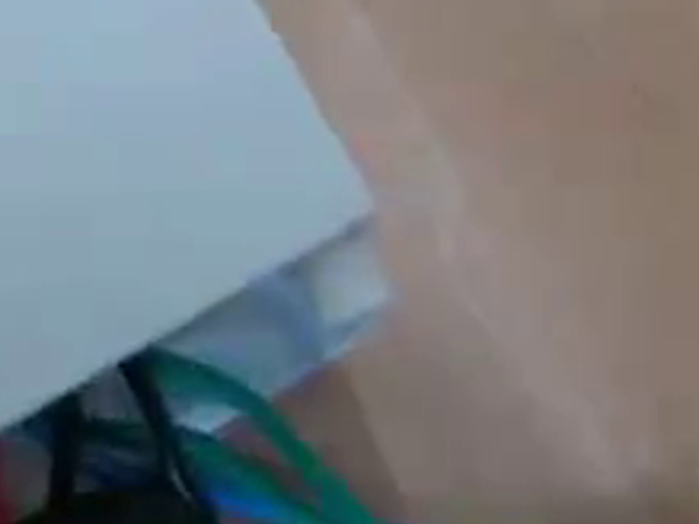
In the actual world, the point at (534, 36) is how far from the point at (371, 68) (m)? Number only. 0.02
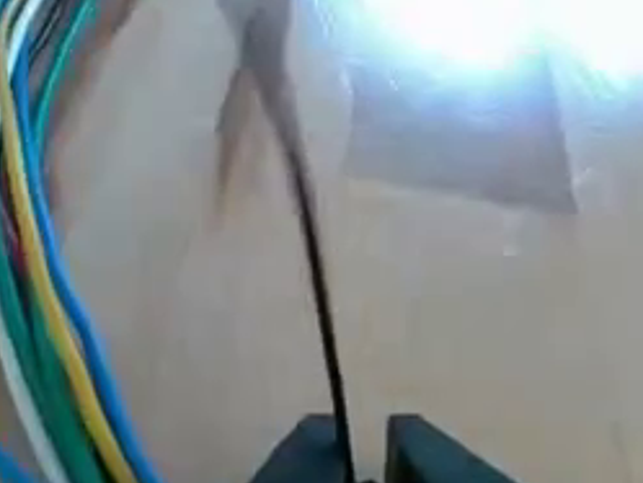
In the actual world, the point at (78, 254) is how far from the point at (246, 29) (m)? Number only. 0.08
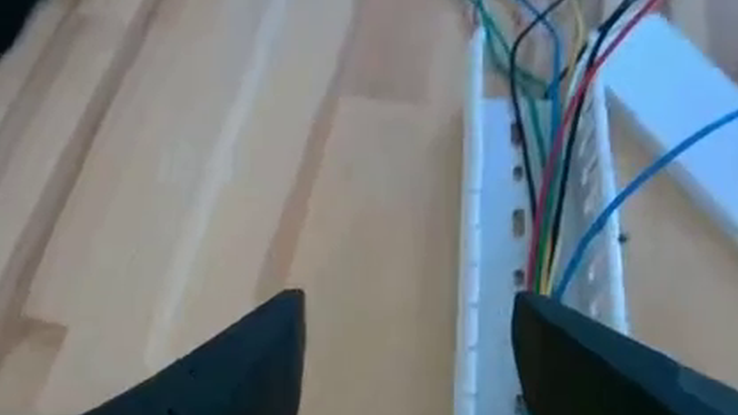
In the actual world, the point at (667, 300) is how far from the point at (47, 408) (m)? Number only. 0.27
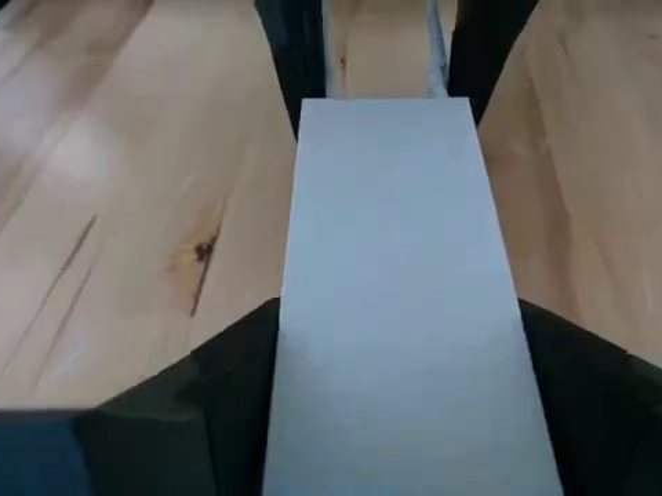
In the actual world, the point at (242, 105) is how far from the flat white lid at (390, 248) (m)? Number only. 0.15
